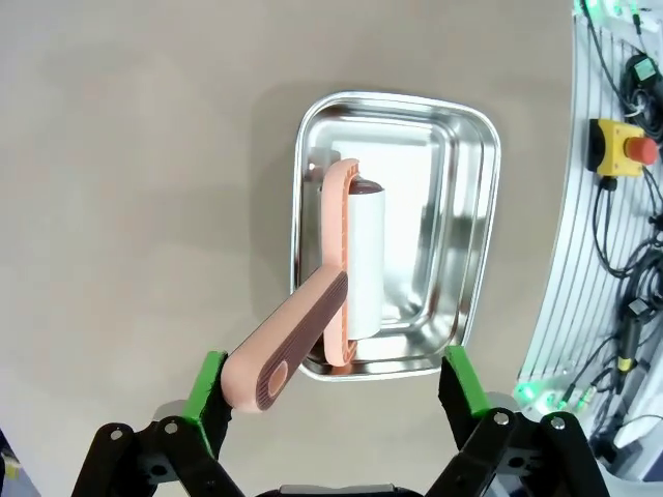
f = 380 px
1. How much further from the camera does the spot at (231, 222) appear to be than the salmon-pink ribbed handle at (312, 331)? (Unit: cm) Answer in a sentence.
The gap is 8.7 centimeters.
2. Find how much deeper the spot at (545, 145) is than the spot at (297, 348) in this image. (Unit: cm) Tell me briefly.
Around 12.4 centimeters deeper.
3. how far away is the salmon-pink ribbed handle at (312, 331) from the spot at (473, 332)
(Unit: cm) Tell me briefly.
About 21.2 centimeters.
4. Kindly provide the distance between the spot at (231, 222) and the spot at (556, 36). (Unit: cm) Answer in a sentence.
My estimate is 31.4 centimeters.
